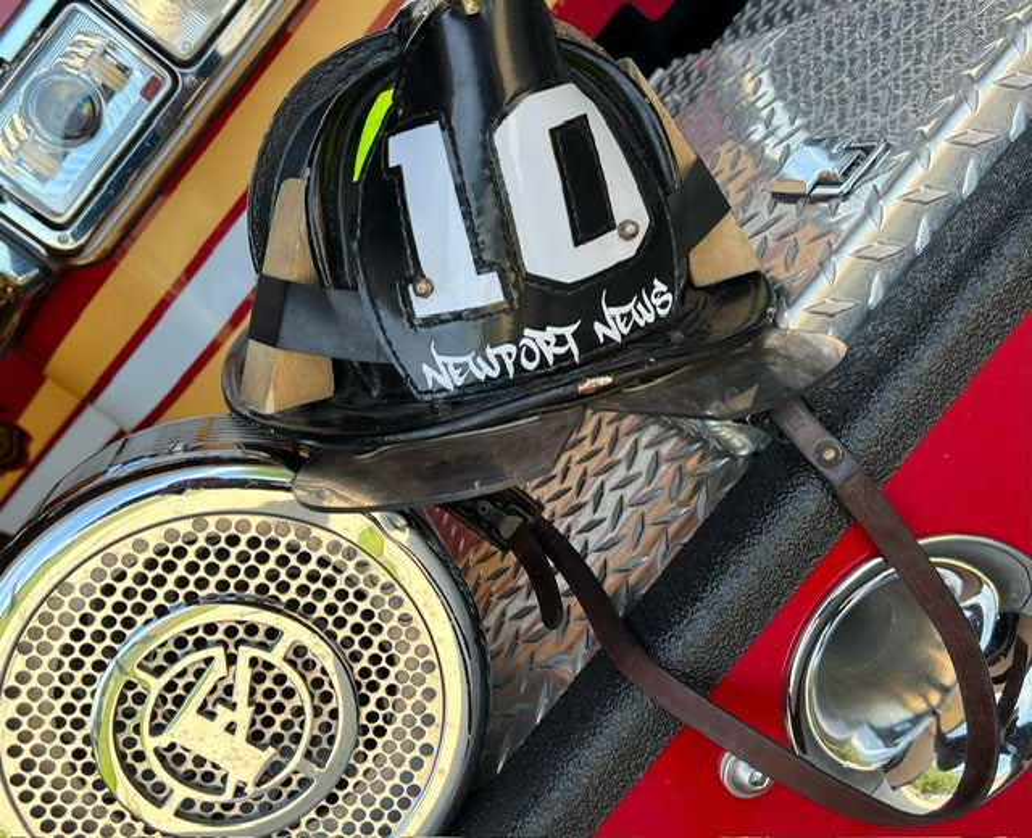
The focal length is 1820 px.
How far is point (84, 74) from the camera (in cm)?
104.3
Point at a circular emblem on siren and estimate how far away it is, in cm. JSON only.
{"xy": [224, 719], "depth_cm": 88.8}
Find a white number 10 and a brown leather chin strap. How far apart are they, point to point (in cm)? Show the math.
White number 10: pixel (523, 203), depth ≈ 86.2 cm
Brown leather chin strap: pixel (750, 738), depth ≈ 93.5 cm
Offset across the image ≈ 29.2 cm
Depth offset = 93.5 - 86.2 = 7.3 cm
Total distance = √(offset across the image² + depth offset²) = √(29.2² + 7.3²) = 30.1 cm
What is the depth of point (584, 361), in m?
0.88
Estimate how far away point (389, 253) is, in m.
0.87
